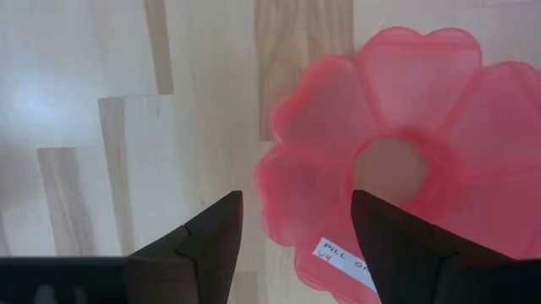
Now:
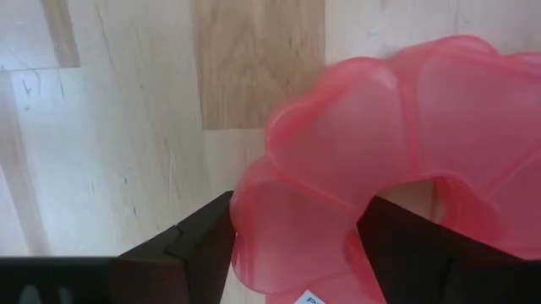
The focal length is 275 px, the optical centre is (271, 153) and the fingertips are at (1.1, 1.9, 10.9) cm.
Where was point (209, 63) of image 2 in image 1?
[267, 93]
